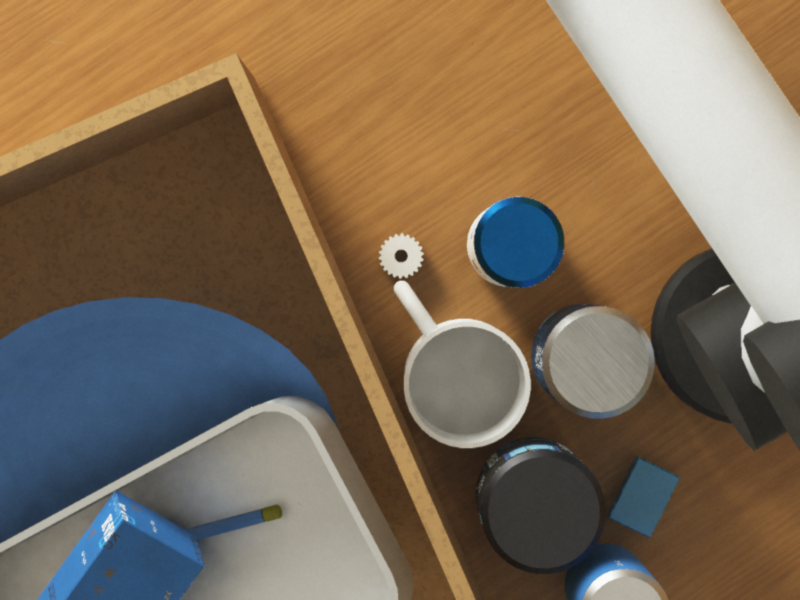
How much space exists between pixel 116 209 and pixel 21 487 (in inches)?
7.74

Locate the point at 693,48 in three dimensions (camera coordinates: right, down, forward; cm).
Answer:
(13.2, -11.3, 103.7)

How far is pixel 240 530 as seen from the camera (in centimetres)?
134.4

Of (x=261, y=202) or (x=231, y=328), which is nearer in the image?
(x=231, y=328)

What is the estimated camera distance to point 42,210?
146.3 cm

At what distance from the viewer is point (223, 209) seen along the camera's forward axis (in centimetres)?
146.3

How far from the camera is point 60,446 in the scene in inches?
53.72

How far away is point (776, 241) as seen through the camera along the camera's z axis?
1026 millimetres

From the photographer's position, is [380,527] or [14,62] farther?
[14,62]

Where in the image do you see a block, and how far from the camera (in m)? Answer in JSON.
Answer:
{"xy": [642, 496], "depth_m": 1.451}

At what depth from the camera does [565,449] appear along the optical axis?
4.635 feet

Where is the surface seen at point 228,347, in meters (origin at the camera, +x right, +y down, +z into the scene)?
(-0.098, 0.027, 1.318)

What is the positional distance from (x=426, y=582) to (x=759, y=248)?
0.502 meters

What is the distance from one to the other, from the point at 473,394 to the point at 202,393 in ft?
0.656

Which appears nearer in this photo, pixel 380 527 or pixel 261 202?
pixel 380 527

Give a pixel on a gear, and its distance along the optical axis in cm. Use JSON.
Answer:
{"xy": [396, 246], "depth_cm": 145.2}

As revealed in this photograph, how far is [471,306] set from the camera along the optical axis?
1467 mm

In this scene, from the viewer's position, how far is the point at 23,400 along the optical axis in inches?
52.72

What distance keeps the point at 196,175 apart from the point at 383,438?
205mm
